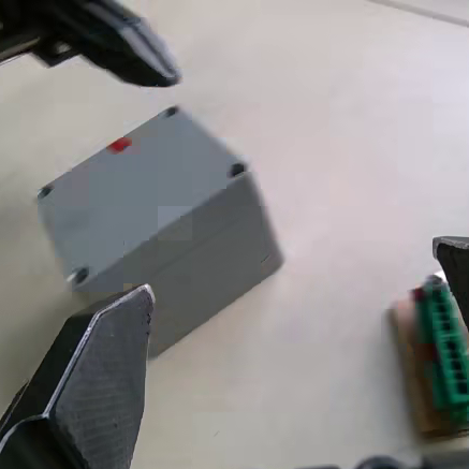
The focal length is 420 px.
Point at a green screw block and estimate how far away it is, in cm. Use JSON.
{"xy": [450, 372], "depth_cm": 14.5}
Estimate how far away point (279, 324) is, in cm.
19.6
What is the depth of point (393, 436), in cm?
15.8
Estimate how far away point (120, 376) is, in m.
0.081
